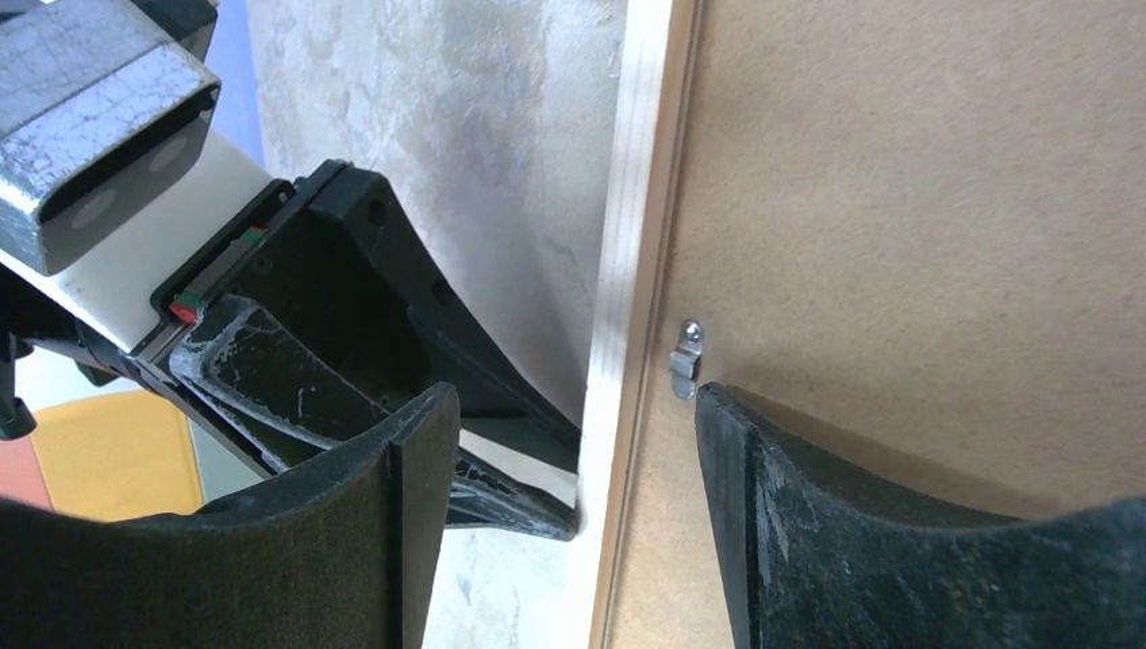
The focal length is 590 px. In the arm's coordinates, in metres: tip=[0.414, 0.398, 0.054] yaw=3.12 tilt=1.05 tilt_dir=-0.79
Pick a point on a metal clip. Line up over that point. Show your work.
Metal clip: pixel (689, 345)
Where the gripper would land: (646, 375)
Offset right in the image ≈ 0.011 m
Offset up in the image ≈ 0.010 m
Image right, in the arm's axes = (cos(yaw), sin(yaw)) = (cos(3.12), sin(3.12)) = (-1.000, 0.022)
Image up, in the arm's axes = (-sin(yaw), cos(yaw)) = (-0.022, -1.000)
Move = offset right × image right + offset up × image up = 0.011 × (-1.000, 0.022) + 0.010 × (-0.022, -1.000) = (-0.011, -0.010) m
New position = tip + move = (0.414, 0.398) + (-0.011, -0.010) = (0.403, 0.388) m
Length of the move = √((-0.011)² + (-0.010)²) = 0.015 m
Lined up before moving (within 0.02 m)? 0.015 < 0.02, so yes
